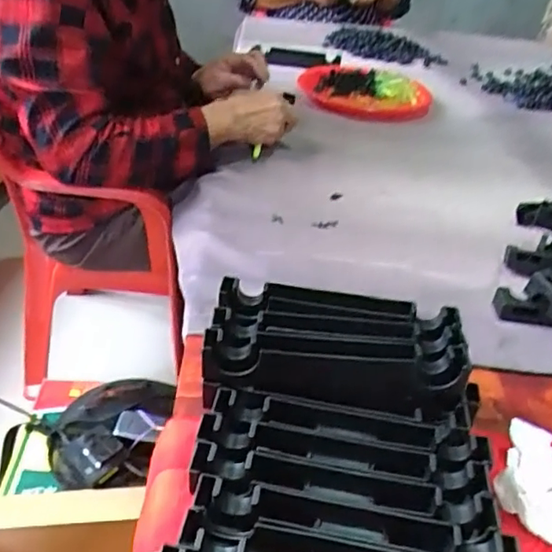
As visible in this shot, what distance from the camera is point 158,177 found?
872 millimetres

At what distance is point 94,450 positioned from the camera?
2.991 feet

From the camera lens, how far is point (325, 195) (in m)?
0.80

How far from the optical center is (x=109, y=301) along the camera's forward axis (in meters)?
1.48

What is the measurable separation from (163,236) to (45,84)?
0.29m

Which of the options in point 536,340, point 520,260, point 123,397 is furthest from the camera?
point 123,397

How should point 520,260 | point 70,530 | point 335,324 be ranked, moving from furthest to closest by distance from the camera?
1. point 70,530
2. point 520,260
3. point 335,324

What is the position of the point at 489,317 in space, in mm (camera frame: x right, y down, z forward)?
(223, 43, 614)

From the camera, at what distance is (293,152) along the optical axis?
90.9 centimetres

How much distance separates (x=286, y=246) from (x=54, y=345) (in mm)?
1045

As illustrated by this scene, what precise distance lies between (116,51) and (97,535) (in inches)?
25.44

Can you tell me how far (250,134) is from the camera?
87.0 centimetres

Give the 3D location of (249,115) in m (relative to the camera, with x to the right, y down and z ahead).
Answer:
(-0.038, -0.231, 0.842)

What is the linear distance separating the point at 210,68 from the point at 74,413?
25.00 inches

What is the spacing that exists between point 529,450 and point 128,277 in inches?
27.59

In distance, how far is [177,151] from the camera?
2.759 ft

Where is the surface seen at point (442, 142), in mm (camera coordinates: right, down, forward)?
(272, -218, 960)

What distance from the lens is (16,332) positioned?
47.50 inches

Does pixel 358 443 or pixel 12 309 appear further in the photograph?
pixel 12 309

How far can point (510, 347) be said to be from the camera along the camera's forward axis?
1.901ft

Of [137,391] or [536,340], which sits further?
[137,391]

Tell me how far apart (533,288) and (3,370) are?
103.7cm
